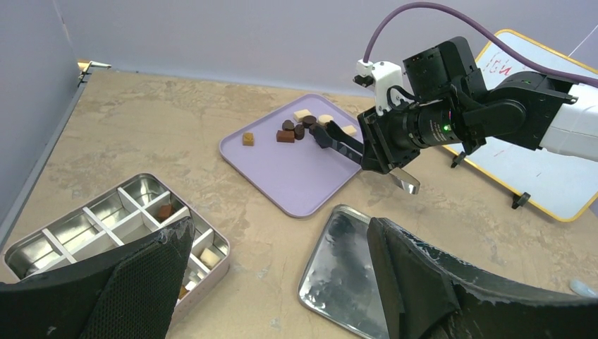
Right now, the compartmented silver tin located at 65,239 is 374 mm from the gripper tips.
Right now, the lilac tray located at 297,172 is 418 mm from the gripper tips.
